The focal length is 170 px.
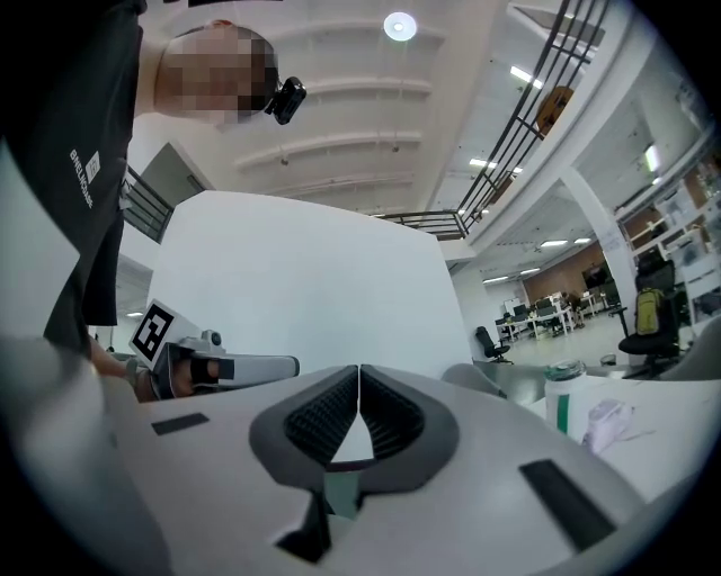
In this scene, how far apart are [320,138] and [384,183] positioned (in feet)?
9.407

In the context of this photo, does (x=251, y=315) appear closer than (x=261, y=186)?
Yes

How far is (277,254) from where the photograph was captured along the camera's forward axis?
5.335ft

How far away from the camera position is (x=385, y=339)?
1.367 m

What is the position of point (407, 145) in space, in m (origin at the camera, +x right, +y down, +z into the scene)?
(1.430, -4.335, 4.344)

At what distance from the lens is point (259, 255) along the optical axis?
5.317ft

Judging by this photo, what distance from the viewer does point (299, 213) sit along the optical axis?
1.826 metres

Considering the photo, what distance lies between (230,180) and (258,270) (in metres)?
5.408

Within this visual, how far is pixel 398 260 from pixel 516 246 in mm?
4104

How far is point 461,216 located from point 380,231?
3419mm

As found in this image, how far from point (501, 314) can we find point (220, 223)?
8120 millimetres

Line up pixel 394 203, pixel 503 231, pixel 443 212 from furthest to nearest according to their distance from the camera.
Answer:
pixel 394 203 > pixel 443 212 > pixel 503 231

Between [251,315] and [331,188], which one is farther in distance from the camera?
[331,188]

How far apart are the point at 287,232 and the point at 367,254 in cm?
91.5

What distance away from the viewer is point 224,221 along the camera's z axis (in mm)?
1814

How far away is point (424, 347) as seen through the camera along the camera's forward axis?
1342mm

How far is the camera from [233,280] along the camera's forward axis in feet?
4.988

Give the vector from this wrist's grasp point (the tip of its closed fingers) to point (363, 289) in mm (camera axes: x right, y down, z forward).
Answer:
(23, -2, 1406)

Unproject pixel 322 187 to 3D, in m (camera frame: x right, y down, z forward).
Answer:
(-1.399, -3.502, 5.569)

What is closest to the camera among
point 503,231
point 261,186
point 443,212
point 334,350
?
point 334,350

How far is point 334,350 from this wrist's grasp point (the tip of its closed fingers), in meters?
1.338

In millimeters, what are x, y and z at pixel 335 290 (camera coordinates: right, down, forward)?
(-236, 61, 1503)

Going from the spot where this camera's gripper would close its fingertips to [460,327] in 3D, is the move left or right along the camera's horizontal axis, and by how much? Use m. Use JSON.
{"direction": "right", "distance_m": 0.905}

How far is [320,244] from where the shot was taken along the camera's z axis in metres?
1.670

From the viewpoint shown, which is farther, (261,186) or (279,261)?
(261,186)

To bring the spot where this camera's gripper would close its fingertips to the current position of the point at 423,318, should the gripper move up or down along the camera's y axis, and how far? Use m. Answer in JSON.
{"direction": "down", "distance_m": 0.255}

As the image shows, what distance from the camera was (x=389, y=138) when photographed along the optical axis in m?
3.970
